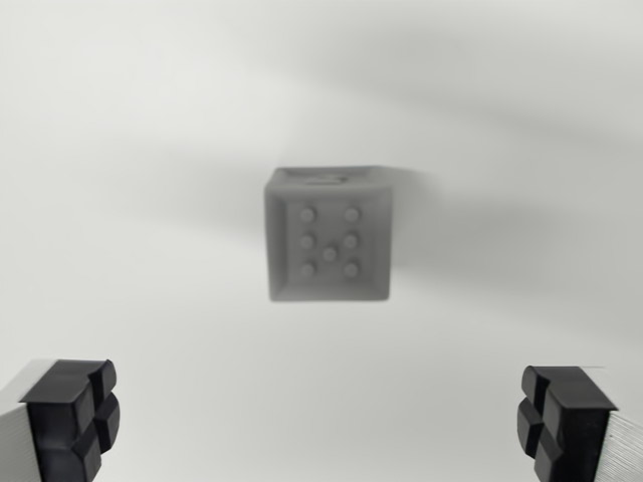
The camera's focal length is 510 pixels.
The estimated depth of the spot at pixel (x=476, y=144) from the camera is 260 mm.
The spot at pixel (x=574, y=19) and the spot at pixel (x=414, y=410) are 225 mm apart.
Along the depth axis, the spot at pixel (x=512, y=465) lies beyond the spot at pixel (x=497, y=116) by 59 mm.
